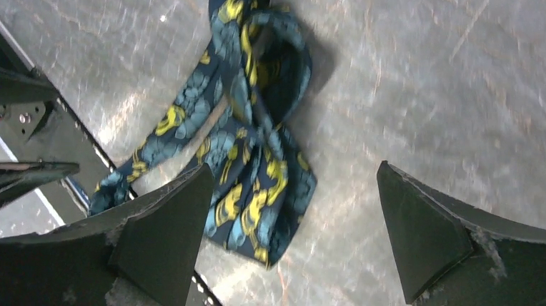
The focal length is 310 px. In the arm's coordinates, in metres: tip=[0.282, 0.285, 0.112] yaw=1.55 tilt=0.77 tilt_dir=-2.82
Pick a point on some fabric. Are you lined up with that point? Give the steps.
Fabric: at (249, 153)
Where the gripper would land if lowered vertically: (337, 134)
Error right in the picture ≈ -0.062 m
Error up in the picture ≈ -0.012 m
Picture right, in the arm's axes = (cos(yaw), sin(yaw)) = (cos(1.55), sin(1.55)) = (0.021, 1.000)
Picture up, in the arm's axes = (-sin(yaw), cos(yaw)) = (-1.000, 0.021)
Move = error right × picture right + error up × picture up = -0.062 × (0.021, 1.000) + (-0.012) × (-1.000, 0.021) = (0.011, -0.062) m
Target = tip + move = (0.282, 0.285) + (0.011, -0.062) = (0.293, 0.223) m
Length of the move = √(0.011² + (-0.062)²) = 0.063 m
Lined up (within 0.02 m)? 0.063 ≥ 0.02, so no
